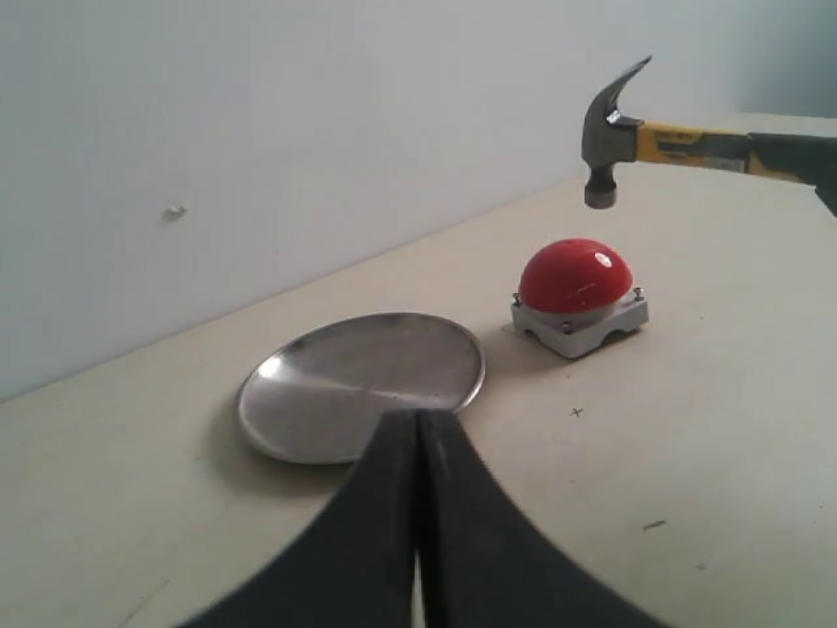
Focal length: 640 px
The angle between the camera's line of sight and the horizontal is 27 degrees.
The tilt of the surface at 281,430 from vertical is 81 degrees.
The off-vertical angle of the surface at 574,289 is 35 degrees.
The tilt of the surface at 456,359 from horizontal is 12 degrees.
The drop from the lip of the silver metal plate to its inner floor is 1.1 cm.
